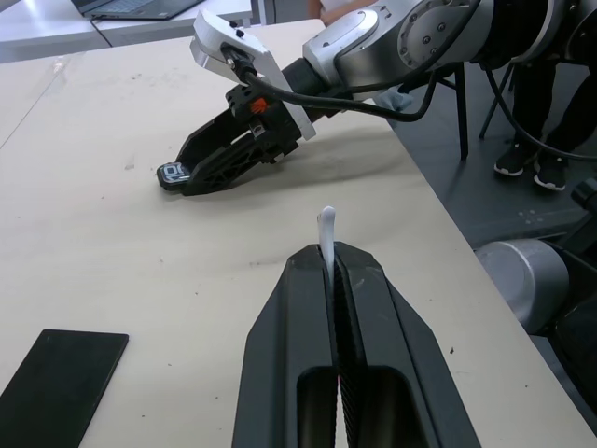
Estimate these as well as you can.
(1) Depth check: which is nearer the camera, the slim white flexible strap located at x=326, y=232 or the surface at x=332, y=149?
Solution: The slim white flexible strap located at x=326, y=232 is closest.
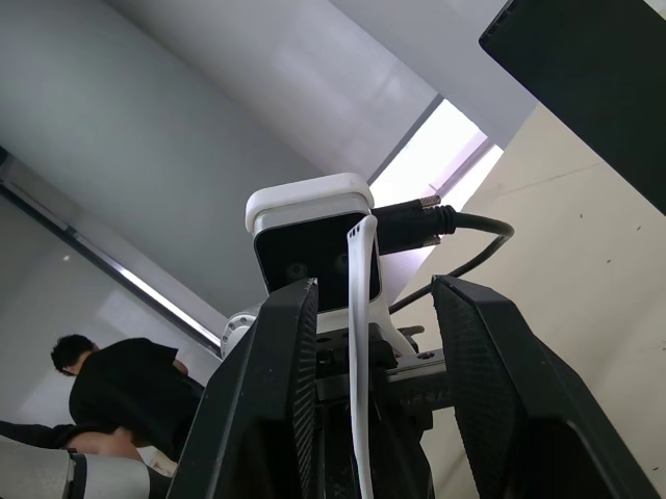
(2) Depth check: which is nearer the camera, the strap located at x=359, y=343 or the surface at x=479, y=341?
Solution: The surface at x=479, y=341 is closest.
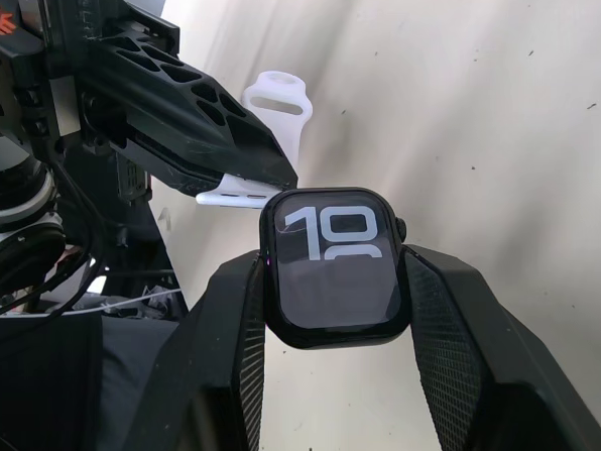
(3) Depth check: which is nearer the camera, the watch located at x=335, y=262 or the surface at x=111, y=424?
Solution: The watch located at x=335, y=262 is closest.
